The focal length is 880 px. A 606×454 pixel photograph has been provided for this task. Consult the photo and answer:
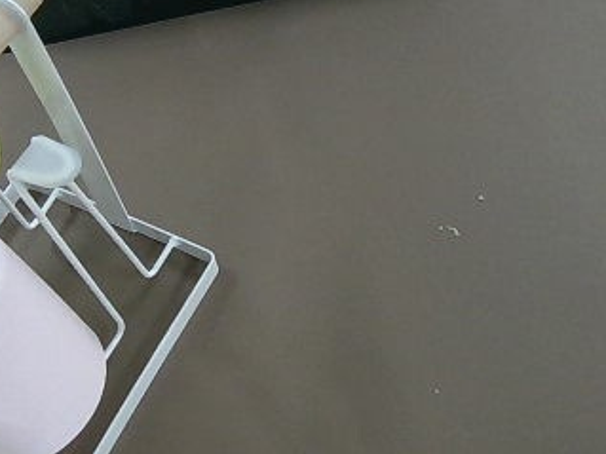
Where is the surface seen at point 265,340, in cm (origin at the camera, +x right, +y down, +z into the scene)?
(-1.9, 5.8, 45.0)

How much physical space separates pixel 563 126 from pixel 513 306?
0.12 m

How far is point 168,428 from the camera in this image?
0.43 meters

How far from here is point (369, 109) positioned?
520 millimetres

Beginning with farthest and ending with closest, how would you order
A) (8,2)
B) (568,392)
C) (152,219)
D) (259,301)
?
(152,219) → (259,301) → (568,392) → (8,2)

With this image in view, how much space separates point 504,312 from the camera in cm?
45.0

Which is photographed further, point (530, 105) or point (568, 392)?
point (530, 105)

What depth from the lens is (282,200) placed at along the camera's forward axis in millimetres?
492

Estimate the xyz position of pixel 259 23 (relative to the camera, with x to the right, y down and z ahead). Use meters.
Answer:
(-0.028, -0.128, 0.559)

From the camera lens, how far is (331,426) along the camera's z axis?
16.75 inches

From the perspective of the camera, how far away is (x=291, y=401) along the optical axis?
433mm

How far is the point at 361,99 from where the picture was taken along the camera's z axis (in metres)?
0.52

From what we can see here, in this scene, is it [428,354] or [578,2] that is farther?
[578,2]

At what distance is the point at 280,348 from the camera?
44.7 cm

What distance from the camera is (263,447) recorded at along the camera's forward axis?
1.385ft

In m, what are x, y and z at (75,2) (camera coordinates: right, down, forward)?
(-0.140, -0.138, 0.544)

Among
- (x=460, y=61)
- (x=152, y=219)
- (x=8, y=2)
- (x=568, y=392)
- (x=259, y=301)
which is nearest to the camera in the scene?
(x=8, y=2)

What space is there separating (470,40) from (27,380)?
1.137ft

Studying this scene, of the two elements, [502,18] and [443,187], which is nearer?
[443,187]

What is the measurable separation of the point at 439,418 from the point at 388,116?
0.597 feet

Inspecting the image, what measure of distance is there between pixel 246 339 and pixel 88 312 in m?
0.09

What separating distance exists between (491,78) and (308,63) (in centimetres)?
10.9

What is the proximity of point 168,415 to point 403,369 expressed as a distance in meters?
0.12
